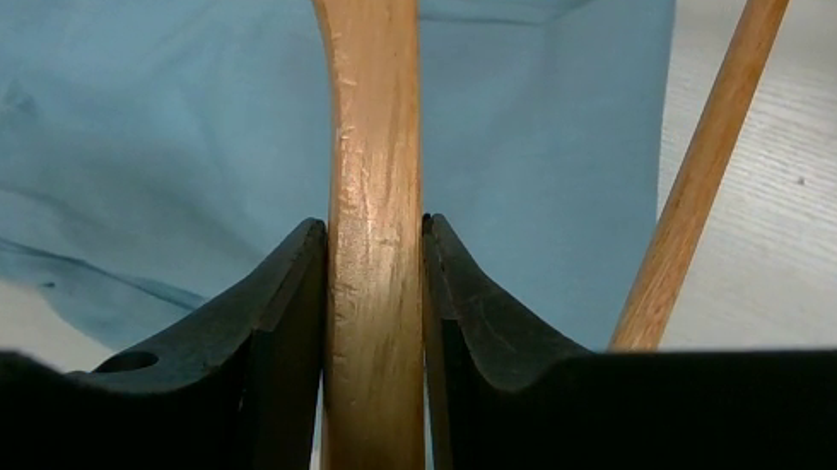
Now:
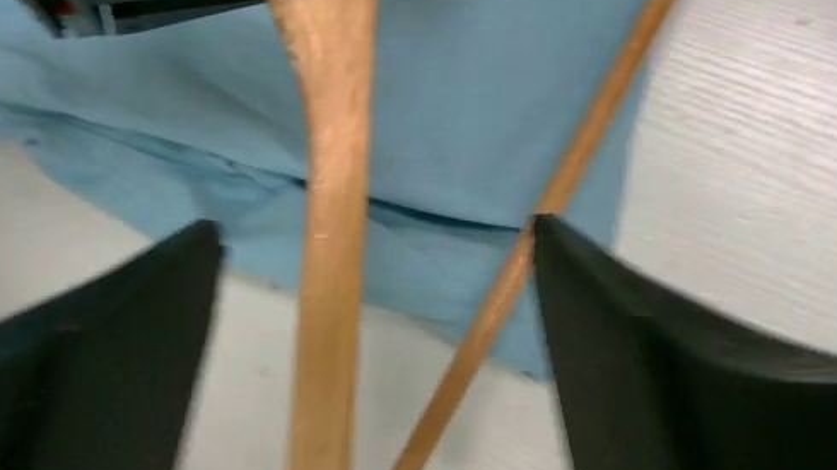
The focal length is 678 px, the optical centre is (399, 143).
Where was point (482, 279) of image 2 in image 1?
hidden
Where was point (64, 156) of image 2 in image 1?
[79, 299]
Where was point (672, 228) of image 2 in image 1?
hidden
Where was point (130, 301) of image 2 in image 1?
on the gripper
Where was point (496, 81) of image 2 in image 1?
[509, 238]
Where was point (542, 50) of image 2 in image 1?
[553, 209]
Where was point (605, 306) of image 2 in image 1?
on the gripper
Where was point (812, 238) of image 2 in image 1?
hidden
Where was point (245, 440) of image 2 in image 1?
out of view
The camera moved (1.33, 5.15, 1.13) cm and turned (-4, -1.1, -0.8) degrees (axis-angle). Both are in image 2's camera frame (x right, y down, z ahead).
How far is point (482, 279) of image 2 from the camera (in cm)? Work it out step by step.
In image 1: hidden, so can't triangulate
Estimated depth ≈ 28.0 cm
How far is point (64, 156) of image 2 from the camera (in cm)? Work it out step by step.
In image 1: (79, 299)
Lens distortion: small
Corrected for the turn = (79, 299) rotated by (4, 1.1, 0.8) degrees = (97, 244)
Shift in y = 244 - 156 = 88 px
Pixels from centre = 244 - 143 = 101 px
Depth = (focal length · move down - pixels from centre · move ahead) / shift = (678 · 5.15 - 101 · 1.13) / 88 = (3491.7 - 114.13) / 88 = 3377.57 / 88 = 38.4 cm
